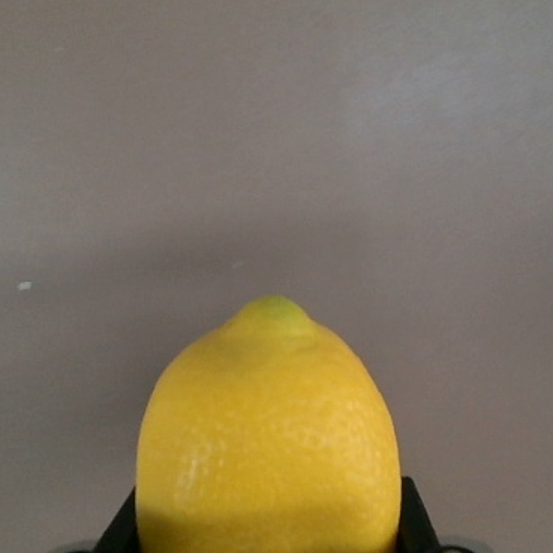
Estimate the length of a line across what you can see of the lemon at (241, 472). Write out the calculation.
Actual span ≈ 5.8 cm
Edge pixels: (137, 472), (399, 472)
Apparent span = 399 - 137 = 262 px
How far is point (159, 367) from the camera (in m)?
0.364
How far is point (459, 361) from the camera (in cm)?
36.0
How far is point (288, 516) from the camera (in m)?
0.114
